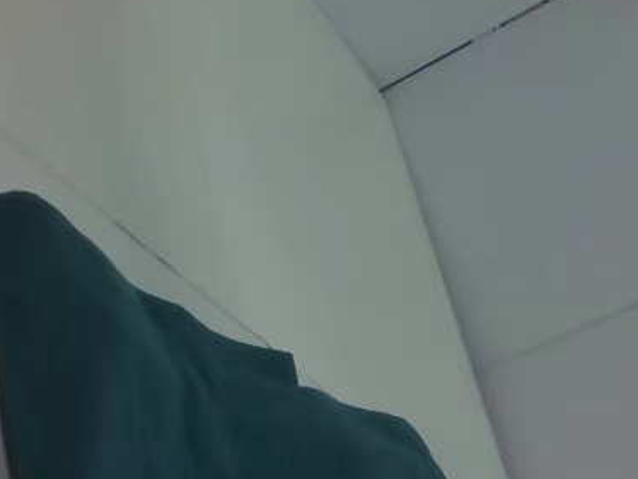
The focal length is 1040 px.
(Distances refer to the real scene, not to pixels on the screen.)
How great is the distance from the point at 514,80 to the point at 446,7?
4.29 inches

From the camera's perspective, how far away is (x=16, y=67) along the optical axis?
1.431ft

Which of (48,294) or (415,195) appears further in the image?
(415,195)

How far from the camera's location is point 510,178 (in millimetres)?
1124

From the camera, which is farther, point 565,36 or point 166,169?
point 565,36

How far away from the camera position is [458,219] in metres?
1.133

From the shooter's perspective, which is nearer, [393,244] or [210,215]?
[210,215]

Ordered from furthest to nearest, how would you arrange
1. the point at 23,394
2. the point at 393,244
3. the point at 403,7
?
the point at 403,7 → the point at 393,244 → the point at 23,394

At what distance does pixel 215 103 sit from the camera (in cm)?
66.9

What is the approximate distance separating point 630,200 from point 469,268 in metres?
0.167

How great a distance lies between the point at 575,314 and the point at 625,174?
0.493 feet

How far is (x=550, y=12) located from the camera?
1178 mm

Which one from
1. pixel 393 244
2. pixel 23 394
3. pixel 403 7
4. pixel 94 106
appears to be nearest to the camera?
pixel 23 394

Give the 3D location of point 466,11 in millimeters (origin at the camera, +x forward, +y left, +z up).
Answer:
(1172, -159, 249)

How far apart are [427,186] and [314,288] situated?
0.507m

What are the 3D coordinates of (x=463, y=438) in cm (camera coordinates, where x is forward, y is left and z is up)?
(88.0, -12.0, -16.8)

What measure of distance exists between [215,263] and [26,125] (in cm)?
15.4

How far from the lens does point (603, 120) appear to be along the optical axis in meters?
1.097

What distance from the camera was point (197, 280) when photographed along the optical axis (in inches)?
20.18

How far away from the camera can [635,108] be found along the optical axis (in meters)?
1.085

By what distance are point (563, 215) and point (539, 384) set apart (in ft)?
0.585

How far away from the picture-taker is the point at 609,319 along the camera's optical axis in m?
1.006

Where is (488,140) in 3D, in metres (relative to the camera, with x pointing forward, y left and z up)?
(1.155, -0.182, 0.107)
